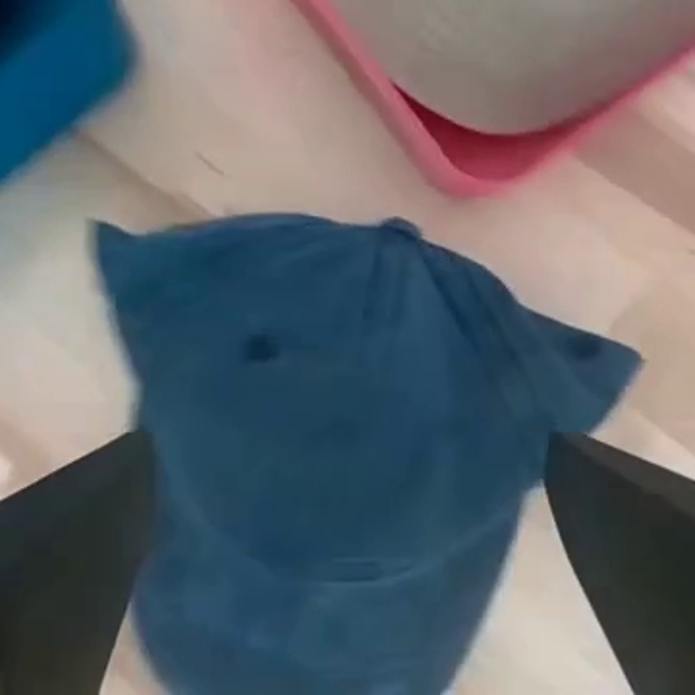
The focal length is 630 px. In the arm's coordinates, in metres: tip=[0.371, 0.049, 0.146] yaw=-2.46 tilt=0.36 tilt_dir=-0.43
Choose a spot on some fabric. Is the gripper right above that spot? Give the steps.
Fabric: pixel (363, 389)
Where the gripper would land: (376, 403)
Gap right in the image ≈ -0.004 m
Gap up in the image ≈ 0.005 m
Image right, in the arm's axes = (cos(yaw), sin(yaw)) = (cos(-2.46), sin(-2.46)) = (-0.777, -0.630)
Image up, in the arm's axes = (-sin(yaw), cos(yaw)) = (0.630, -0.777)
Move = gap right × image right + gap up × image up = -0.004 × (-0.777, -0.630) + 0.005 × (0.630, -0.777) = (0.006, -0.001) m
Target = tip + move = (0.371, 0.049) + (0.006, -0.001) = (0.377, 0.048) m
Length of the move = √(0.006² + (-0.001)²) = 0.006 m
Lined up (within 0.02 m)? 0.006 < 0.02, so yes
